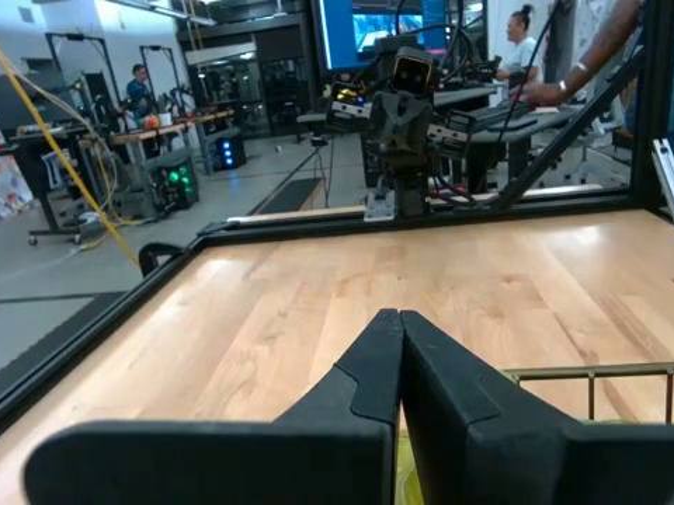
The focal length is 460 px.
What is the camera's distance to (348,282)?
583 mm

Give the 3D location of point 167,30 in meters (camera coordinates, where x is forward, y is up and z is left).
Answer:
(5.260, 2.538, 1.926)

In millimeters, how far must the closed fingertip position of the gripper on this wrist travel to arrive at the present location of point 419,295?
422

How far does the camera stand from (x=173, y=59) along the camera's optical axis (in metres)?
5.126

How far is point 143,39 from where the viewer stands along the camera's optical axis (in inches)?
202.20

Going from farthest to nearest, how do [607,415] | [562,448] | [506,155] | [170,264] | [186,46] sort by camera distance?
1. [186,46]
2. [506,155]
3. [170,264]
4. [607,415]
5. [562,448]

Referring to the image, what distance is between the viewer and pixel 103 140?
4.216 meters

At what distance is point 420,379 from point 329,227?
2.273ft

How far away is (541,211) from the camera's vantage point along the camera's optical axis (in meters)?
0.715

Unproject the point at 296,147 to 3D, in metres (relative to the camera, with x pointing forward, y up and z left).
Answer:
(5.903, 1.346, 0.510)

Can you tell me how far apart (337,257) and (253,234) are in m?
0.194

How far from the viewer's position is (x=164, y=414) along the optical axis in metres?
0.383

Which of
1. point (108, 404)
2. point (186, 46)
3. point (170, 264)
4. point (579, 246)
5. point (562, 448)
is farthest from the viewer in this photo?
point (186, 46)

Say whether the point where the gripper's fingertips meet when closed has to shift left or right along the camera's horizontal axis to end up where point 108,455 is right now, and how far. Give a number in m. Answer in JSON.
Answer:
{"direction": "left", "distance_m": 0.033}

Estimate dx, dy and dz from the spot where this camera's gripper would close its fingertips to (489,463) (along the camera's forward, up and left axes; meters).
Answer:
(-0.057, -0.004, -0.003)

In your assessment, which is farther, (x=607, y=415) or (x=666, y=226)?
(x=666, y=226)

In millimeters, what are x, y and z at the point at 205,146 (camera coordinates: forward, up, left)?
(5527, 1270, 1569)

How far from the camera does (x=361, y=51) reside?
147.7cm

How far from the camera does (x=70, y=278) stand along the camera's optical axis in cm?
330.5

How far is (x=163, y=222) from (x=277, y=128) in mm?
1970

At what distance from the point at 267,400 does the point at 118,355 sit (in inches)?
8.04

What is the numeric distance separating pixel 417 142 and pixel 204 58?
540.0 cm

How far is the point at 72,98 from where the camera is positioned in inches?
167.37

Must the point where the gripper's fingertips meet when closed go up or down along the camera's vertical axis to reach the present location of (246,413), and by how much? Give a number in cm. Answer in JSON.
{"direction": "down", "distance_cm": 11.1}

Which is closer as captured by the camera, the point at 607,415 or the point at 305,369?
the point at 607,415

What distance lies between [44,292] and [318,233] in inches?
120.73
